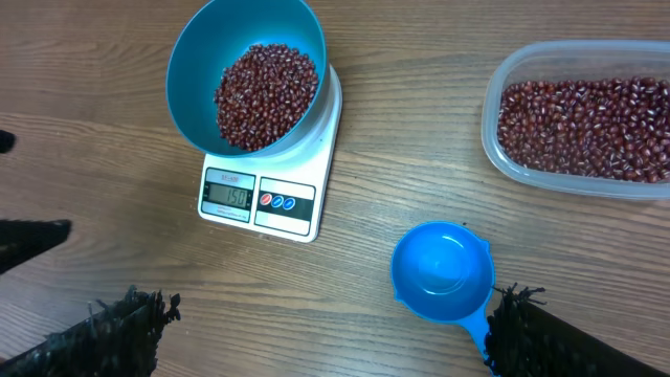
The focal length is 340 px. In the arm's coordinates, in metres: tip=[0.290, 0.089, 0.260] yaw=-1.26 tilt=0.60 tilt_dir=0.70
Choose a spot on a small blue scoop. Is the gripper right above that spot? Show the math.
Small blue scoop: at (443, 272)
Where the gripper would land: (394, 255)
Offset right in the image ~ 0.043 m
Offset up in the image ~ -0.016 m
Image right, in the arm's axes = (cos(yaw), sin(yaw)) = (cos(-1.26), sin(-1.26)) = (0.306, -0.952)
Image up, in the arm's axes = (-sin(yaw), cos(yaw)) = (0.952, 0.306)
Move = offset right * image right + offset up * image up = 0.043 * (0.306, -0.952) + (-0.016) * (0.952, 0.306) = (-0.002, -0.046) m
Goal = tip + move = (0.290, 0.089) + (-0.002, -0.046) = (0.288, 0.043) m
Length of the move = sqrt((-0.002)**2 + (-0.046)**2) = 0.046 m
Lined up (within 0.02 m)? 0.046 >= 0.02, so no
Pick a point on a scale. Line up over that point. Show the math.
Scale: at (262, 192)
Where the gripper would land: (394, 255)
Offset right in the image ~ -0.150 m
Offset up in the image ~ 0.064 m
Image right, in the arm's axes = (cos(yaw), sin(yaw)) = (cos(-1.26), sin(-1.26)) = (0.306, -0.952)
Image up, in the arm's axes = (-sin(yaw), cos(yaw)) = (0.952, 0.306)
Move = offset right * image right + offset up * image up = -0.150 * (0.306, -0.952) + 0.064 * (0.952, 0.306) = (0.015, 0.162) m
Goal = tip + move = (0.290, 0.089) + (0.015, 0.162) = (0.305, 0.251) m
Length of the move = sqrt(0.015**2 + 0.162**2) = 0.163 m
Lined up before the move (within 0.02 m)? 0.163 >= 0.02, so no
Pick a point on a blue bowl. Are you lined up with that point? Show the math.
Blue bowl: at (233, 24)
Where the gripper would land: (394, 255)
Offset right in the image ~ -0.163 m
Offset up in the image ~ 0.236 m
Image right, in the arm's axes = (cos(yaw), sin(yaw)) = (cos(-1.26), sin(-1.26)) = (0.306, -0.952)
Image up, in the arm's axes = (-sin(yaw), cos(yaw)) = (0.952, 0.306)
Move = offset right * image right + offset up * image up = -0.163 * (0.306, -0.952) + 0.236 * (0.952, 0.306) = (0.175, 0.227) m
Goal = tip + move = (0.290, 0.089) + (0.175, 0.227) = (0.465, 0.316) m
Length of the move = sqrt(0.175**2 + 0.227**2) = 0.287 m
Lined up (within 0.02 m)? 0.287 >= 0.02, so no
